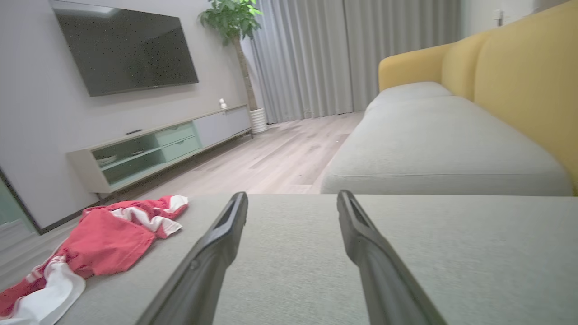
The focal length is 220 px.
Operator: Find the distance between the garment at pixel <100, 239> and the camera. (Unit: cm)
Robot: 35.9 cm
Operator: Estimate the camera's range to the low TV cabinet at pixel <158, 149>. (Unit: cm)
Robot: 205.2 cm
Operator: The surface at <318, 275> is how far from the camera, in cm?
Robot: 25.4 cm
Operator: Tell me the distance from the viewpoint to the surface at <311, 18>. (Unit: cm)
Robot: 334.0 cm
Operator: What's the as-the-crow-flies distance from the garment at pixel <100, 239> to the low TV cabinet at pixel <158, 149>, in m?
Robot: 1.958 m
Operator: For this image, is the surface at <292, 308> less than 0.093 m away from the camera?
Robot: nope
